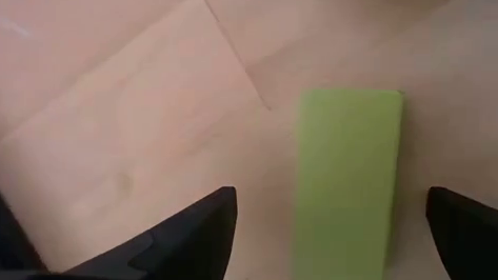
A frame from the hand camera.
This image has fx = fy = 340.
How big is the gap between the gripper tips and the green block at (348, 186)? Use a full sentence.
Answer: The green block at (348, 186) sits 0.4 inches from the gripper's fingertips.
